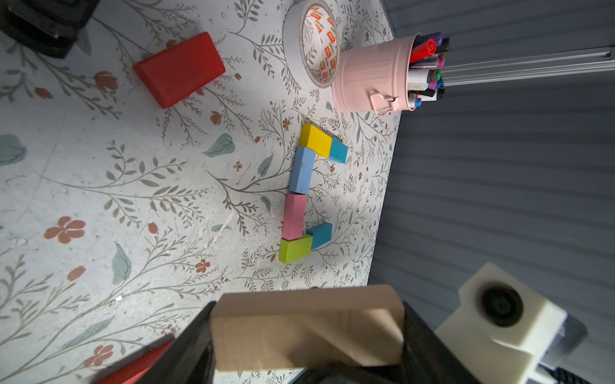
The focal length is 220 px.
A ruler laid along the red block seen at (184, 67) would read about 2.4 in.
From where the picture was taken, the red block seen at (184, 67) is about 6.3 in away.
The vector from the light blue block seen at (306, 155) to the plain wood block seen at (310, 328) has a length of 9.4 in.
